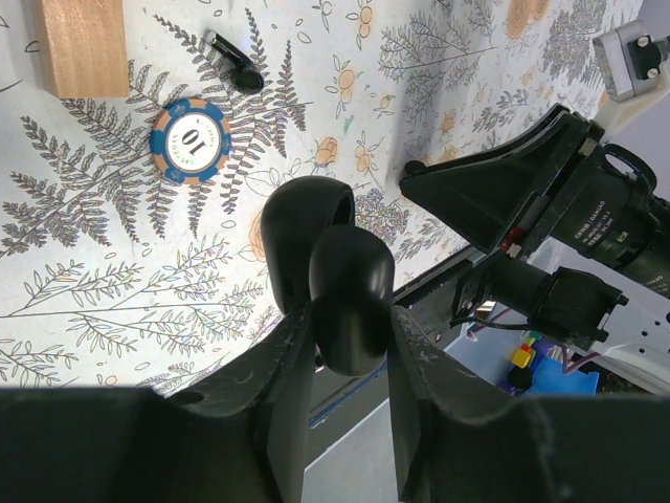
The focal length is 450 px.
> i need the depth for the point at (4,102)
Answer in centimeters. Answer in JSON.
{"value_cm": 15.9}
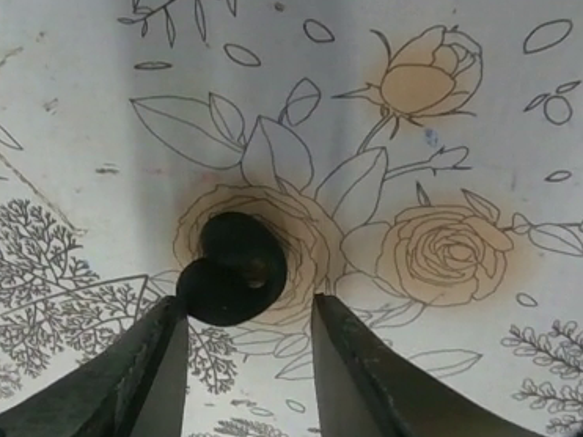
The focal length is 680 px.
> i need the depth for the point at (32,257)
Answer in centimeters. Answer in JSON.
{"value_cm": 16.9}
